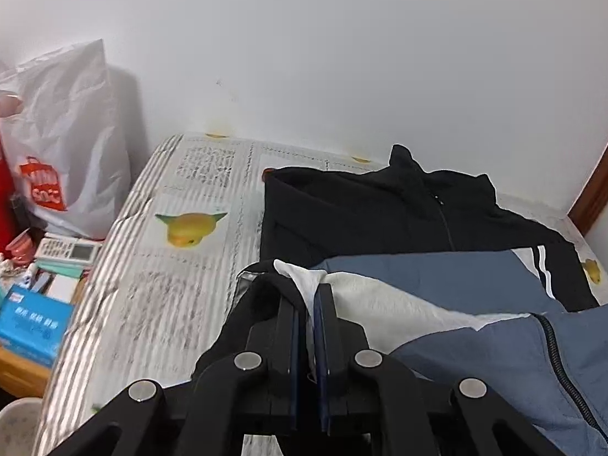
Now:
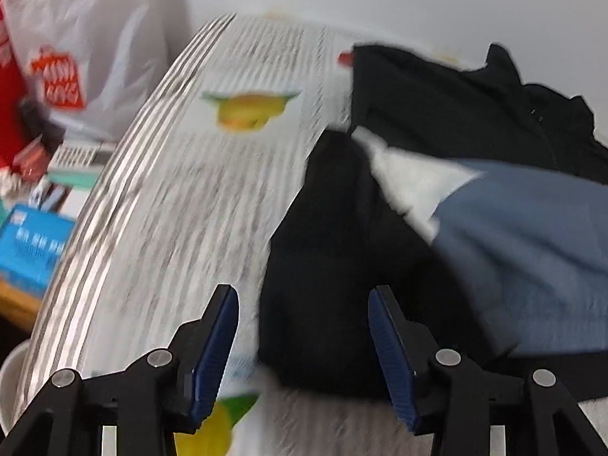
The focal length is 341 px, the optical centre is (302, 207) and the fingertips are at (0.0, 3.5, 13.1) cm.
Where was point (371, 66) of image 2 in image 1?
[278, 190]
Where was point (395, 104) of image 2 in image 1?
[297, 216]
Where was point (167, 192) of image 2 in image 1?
[135, 290]
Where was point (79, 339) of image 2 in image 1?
[81, 387]
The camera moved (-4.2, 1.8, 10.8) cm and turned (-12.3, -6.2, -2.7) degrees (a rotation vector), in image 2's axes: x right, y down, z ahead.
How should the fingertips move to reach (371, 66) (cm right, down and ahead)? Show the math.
In image 1: (278, 190)
Lens distortion: too large to triangulate
Estimated depth ≈ 28.9 cm
Right of the camera ≈ 6.3 cm
Down from the camera ≈ -13.0 cm
Offset = (right, down, depth) − fingertips = (6.3, -13.0, 28.9) − (0.0, 3.5, 13.1) = (6.3, -16.5, 15.8) cm
Between the fingers? no
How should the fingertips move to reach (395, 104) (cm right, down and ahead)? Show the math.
In image 1: (297, 216)
Lens distortion: too large to triangulate
Estimated depth ≈ 27.9 cm
Right of the camera ≈ 8.1 cm
Down from the camera ≈ -9.0 cm
Offset = (right, down, depth) − fingertips = (8.1, -9.0, 27.9) − (0.0, 3.5, 13.1) = (8.1, -12.5, 14.8) cm
Between the fingers? no
